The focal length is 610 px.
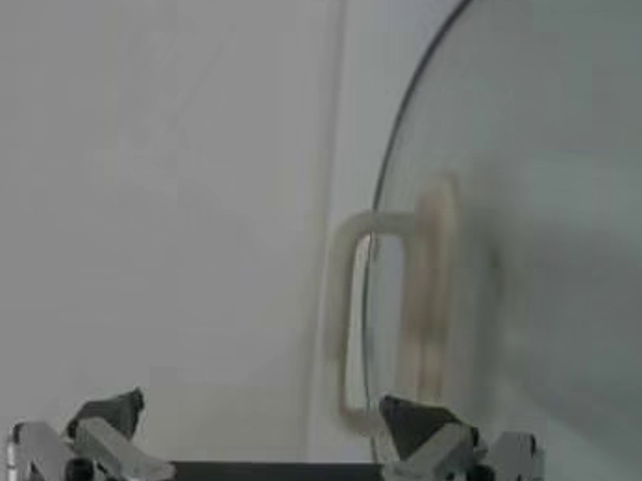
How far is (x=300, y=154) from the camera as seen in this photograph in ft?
1.597

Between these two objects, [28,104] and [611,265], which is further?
[28,104]

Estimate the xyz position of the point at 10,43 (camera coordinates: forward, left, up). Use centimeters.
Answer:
(41.5, 22.4, 14.3)

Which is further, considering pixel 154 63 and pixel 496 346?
pixel 154 63

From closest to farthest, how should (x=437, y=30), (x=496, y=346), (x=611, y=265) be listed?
(x=611, y=265), (x=496, y=346), (x=437, y=30)

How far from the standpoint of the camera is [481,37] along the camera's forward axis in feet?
0.864

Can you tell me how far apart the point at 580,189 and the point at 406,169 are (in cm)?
13.6

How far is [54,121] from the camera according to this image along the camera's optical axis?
0.435 meters

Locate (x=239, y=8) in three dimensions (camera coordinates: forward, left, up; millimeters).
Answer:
(452, 61, 172)

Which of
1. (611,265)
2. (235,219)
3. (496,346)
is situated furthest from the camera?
(235,219)

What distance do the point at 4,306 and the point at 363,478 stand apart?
15.34 inches

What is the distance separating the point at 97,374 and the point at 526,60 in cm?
40.2

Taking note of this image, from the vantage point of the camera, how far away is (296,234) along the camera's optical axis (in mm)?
500

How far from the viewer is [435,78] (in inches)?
11.92

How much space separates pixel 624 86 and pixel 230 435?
435 millimetres

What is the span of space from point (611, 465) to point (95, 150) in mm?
389

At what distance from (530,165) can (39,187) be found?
35.9 cm

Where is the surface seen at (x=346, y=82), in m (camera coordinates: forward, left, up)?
(0.450, -0.017, 0.114)

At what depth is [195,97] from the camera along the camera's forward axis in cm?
45.7

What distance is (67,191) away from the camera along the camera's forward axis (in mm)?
448

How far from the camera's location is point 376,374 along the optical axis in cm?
36.3

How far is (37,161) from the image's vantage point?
43.8 cm

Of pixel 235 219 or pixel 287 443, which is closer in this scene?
pixel 235 219
